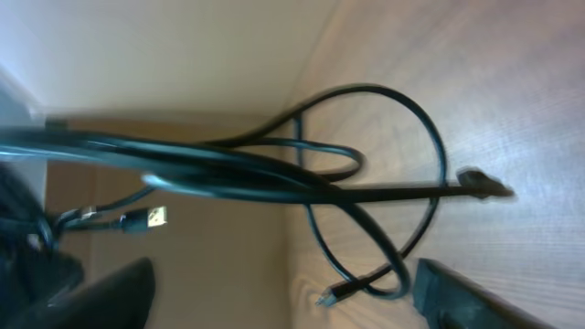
(1) What is the projected distance from the fingertips to the small plug near x=144, y=218 along the approach direction, in cm? Leave out the unit.
Solution: 10
(2) Relative to my gripper, is the small plug near x=144, y=218 on the left or the right?
Solution: left
